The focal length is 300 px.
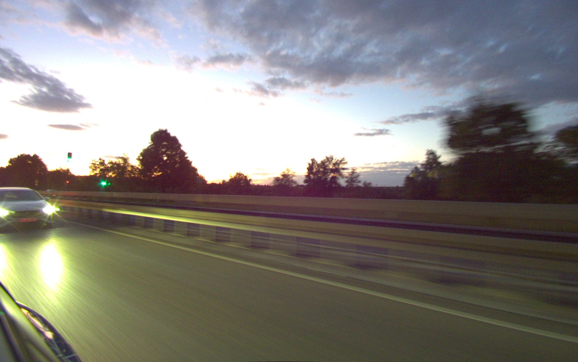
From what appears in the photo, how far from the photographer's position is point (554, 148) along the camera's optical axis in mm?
15041

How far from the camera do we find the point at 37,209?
12093 millimetres

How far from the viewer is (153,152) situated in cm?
4867

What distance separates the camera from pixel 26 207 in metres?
11.7

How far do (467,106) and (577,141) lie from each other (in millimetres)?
39022

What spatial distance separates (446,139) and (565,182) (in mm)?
6185

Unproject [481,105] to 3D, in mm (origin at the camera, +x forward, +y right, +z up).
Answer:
(16157, 10616, 3898)

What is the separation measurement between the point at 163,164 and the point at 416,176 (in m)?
59.8

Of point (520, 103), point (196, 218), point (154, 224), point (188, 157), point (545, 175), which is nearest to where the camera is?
point (196, 218)

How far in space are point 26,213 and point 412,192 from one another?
3090 inches

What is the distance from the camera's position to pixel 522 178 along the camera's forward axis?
15.1m

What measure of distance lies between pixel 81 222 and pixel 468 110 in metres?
19.6

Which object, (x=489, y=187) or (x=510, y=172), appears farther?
(x=489, y=187)

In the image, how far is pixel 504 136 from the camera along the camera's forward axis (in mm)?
14643

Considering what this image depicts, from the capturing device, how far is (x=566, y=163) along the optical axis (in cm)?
1502

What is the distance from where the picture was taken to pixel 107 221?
41.4 ft

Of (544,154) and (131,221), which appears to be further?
(544,154)

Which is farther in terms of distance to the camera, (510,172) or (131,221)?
(510,172)

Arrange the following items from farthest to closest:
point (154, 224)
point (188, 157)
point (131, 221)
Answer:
1. point (188, 157)
2. point (131, 221)
3. point (154, 224)

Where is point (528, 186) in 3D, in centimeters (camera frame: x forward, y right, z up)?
(1494, 1215, -33)

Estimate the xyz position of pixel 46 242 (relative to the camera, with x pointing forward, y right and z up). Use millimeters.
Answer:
(8054, -6384, -1623)

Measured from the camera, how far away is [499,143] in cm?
1504

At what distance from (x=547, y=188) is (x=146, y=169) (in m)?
48.1
